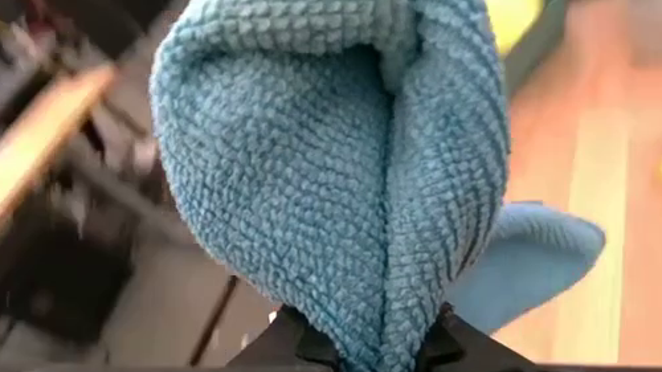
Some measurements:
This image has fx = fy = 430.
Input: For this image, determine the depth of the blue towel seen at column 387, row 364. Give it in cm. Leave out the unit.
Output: 6.9
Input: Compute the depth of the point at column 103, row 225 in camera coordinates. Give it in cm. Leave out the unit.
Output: 234.3
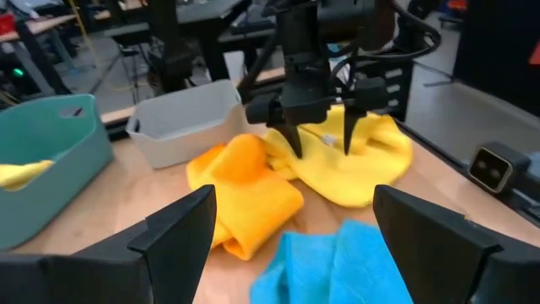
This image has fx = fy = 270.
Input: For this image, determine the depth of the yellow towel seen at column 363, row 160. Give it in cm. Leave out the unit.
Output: 40.6
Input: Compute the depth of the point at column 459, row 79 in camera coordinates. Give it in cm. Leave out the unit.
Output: 222.9
